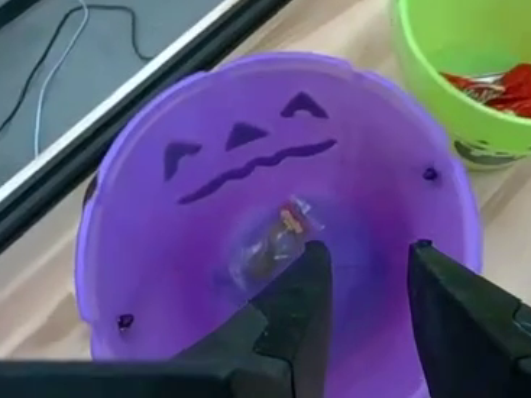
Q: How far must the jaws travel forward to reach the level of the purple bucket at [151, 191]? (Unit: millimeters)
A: 135 mm ahead.
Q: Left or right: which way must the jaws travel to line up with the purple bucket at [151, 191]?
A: Left!
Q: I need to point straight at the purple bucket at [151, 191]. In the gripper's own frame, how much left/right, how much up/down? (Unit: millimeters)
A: It's 105 mm to the left and 35 mm down.
